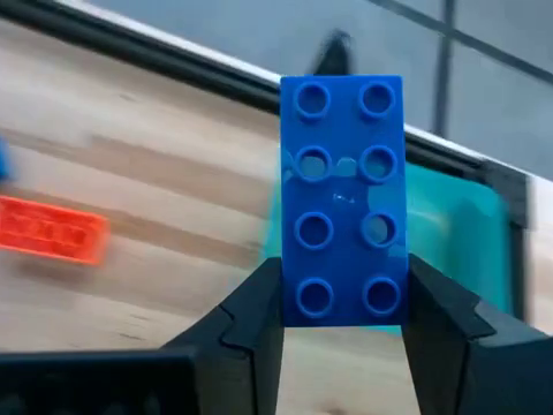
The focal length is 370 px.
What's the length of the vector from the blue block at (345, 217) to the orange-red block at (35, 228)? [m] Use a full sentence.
The segment joining the blue block at (345, 217) and the orange-red block at (35, 228) has a length of 0.239m.

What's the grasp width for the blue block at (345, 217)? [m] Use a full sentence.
To grasp the blue block at (345, 217), the gripper must open about 0.030m.

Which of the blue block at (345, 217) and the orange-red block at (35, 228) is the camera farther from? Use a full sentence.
Comparing how far the blue block at (345, 217) and the orange-red block at (35, 228) are from the camera, the farther is the orange-red block.

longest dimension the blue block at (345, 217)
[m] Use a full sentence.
The estimated length of the blue block at (345, 217) is 0.062m.

